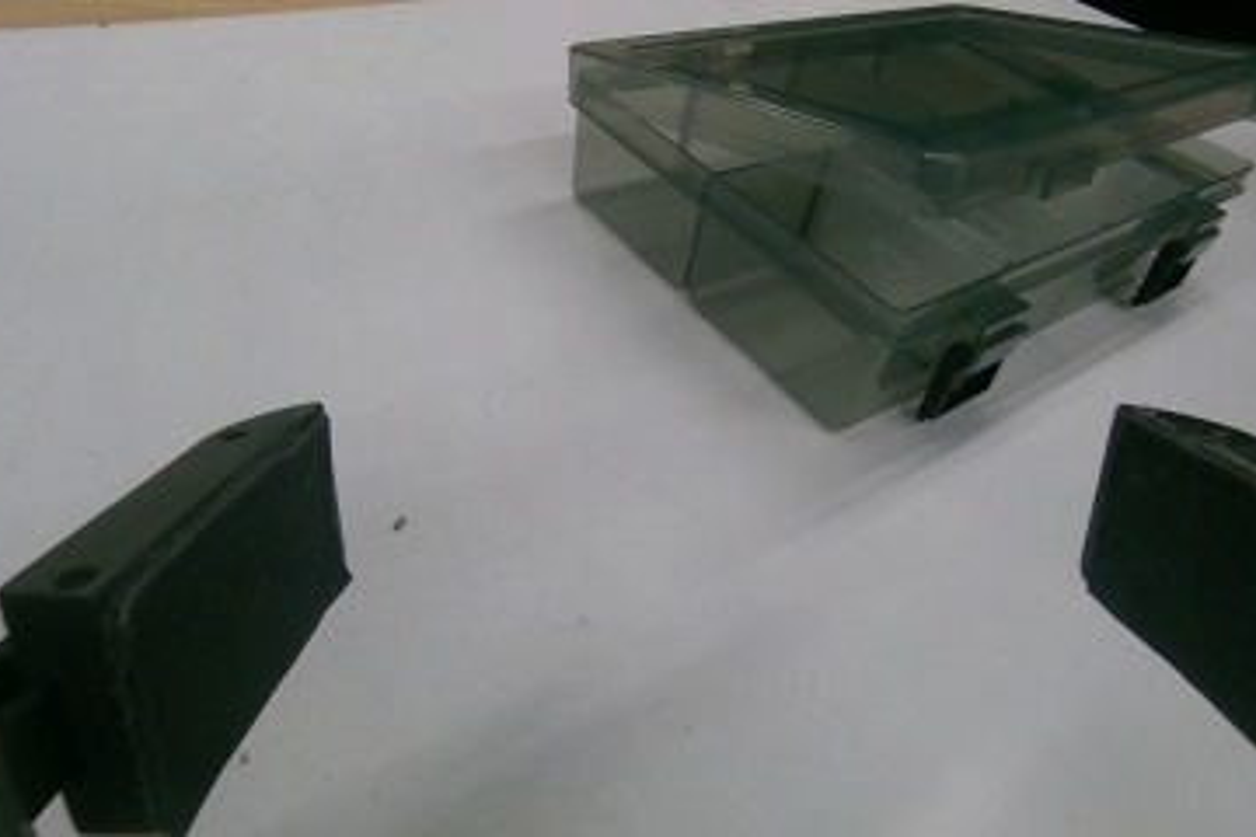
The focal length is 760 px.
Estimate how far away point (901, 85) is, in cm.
28.8
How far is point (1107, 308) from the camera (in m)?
0.26
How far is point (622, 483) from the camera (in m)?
0.18
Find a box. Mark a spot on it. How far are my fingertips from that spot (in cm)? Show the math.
Where the fingertips would meet: at (698, 432), depth ≈ 11.2 cm
Box: at (786, 183), depth ≈ 21.6 cm
Forward = object depth - fingertip depth = 21.6 - 11.2 = 10.4 cm
Right of the fingertips ≈ 3.5 cm
Down from the fingertips ≈ -6.9 cm
Total distance = √(forward² + right² + down²) = √(10.4² + 3.5² + (-6.9)²) = 13.0 cm
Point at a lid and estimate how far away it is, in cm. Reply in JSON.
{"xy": [884, 85], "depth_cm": 28.5}
